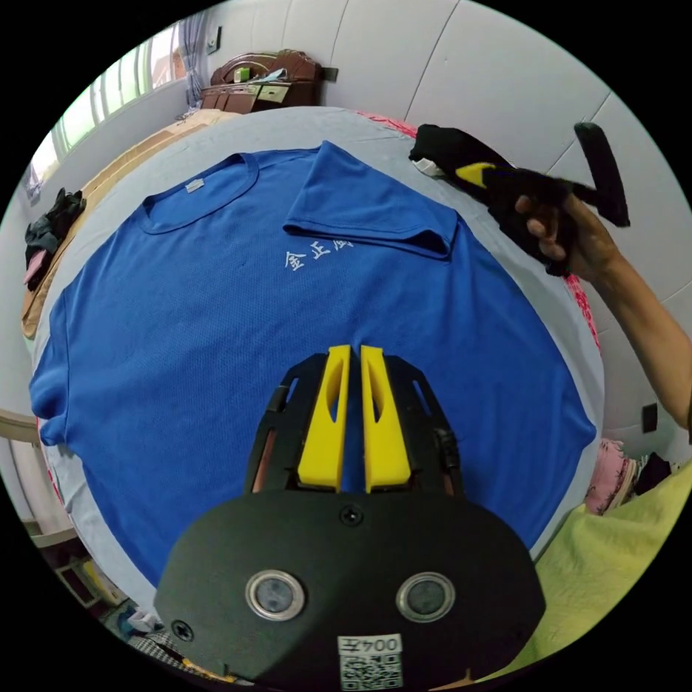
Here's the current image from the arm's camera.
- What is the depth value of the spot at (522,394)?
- 0.189 metres
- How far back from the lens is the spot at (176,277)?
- 0.170 metres
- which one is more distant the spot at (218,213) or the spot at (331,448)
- The spot at (218,213)
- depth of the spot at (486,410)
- 0.177 metres
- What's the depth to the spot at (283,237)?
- 0.201 metres
